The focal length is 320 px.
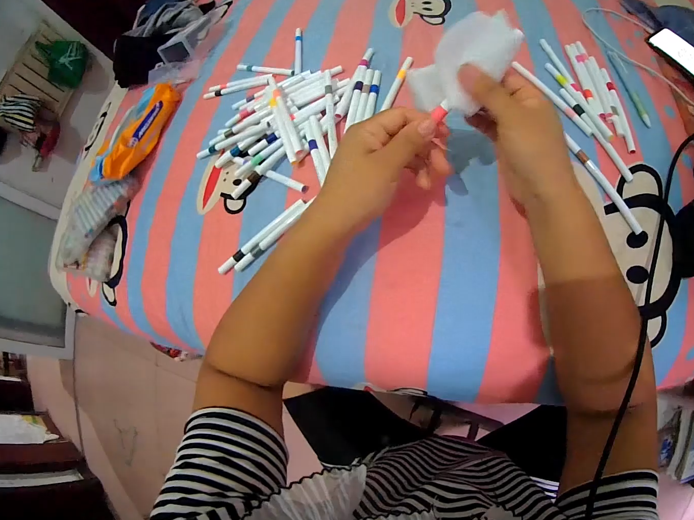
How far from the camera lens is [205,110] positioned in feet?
1.43

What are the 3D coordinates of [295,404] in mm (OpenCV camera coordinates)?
(-97, 258, 518)

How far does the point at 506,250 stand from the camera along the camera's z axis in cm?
25.9

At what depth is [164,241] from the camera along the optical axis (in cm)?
38.9

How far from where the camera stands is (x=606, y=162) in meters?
0.23

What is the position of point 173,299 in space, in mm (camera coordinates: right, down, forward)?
(-234, 55, 376)

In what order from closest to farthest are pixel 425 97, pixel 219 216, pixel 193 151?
pixel 425 97 < pixel 219 216 < pixel 193 151

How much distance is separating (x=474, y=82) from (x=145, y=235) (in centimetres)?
46.7

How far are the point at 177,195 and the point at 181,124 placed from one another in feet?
0.49

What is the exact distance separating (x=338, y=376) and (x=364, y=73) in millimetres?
363

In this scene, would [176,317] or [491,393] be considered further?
[176,317]

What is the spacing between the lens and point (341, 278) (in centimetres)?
30.3

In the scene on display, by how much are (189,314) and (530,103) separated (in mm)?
431

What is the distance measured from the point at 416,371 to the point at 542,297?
139 mm

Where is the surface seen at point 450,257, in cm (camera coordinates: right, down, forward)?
(9.3, -0.2, 27.3)

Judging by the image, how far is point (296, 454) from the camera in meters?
0.51

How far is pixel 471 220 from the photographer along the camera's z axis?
0.27 metres

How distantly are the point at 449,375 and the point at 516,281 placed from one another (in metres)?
0.11

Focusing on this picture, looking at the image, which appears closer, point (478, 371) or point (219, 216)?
point (478, 371)

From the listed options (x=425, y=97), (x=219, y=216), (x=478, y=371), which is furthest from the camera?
(x=219, y=216)

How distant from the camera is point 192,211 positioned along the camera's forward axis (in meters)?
0.38

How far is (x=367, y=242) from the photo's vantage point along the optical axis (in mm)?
301

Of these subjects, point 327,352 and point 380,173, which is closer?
point 380,173
